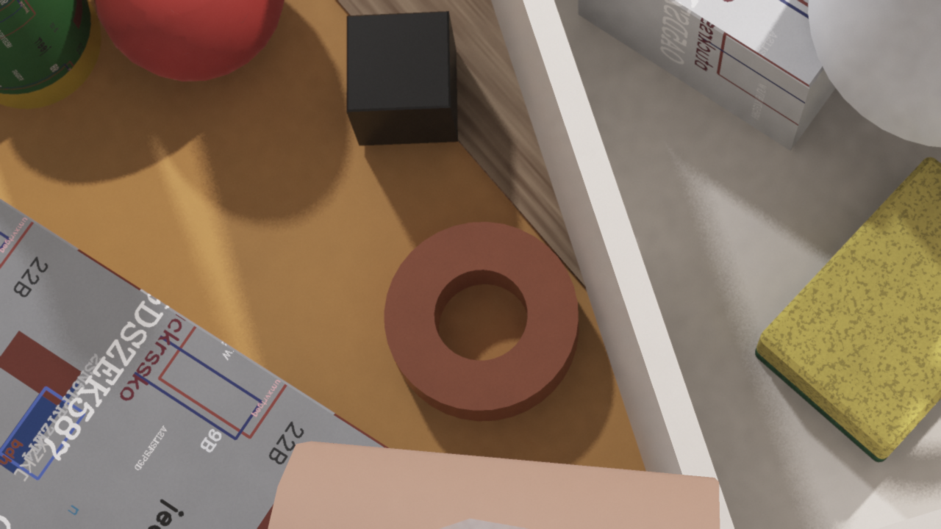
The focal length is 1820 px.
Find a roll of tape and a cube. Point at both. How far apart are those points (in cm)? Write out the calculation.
Roll of tape: at (459, 270), depth ≈ 62.6 cm
Cube: at (401, 78), depth ≈ 62.6 cm
Difference across the image ≈ 6.9 cm
Depth difference = 62.6 − 62.6 = 0.0 cm
Distance = √(difference across the image² + depth difference²) = √(6.9² + 0.0²) = 6.9 cm
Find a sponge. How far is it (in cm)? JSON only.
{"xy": [871, 322], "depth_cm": 60.3}
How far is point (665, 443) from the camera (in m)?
0.522
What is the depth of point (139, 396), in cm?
58.1
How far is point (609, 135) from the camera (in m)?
0.653
